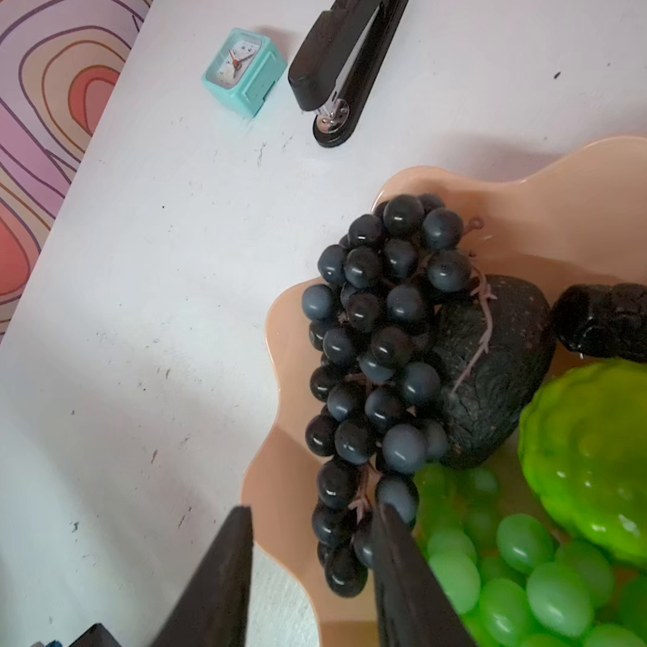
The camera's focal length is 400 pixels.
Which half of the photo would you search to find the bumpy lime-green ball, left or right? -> right
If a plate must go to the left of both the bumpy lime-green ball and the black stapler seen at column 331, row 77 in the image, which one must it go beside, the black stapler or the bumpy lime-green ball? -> the black stapler
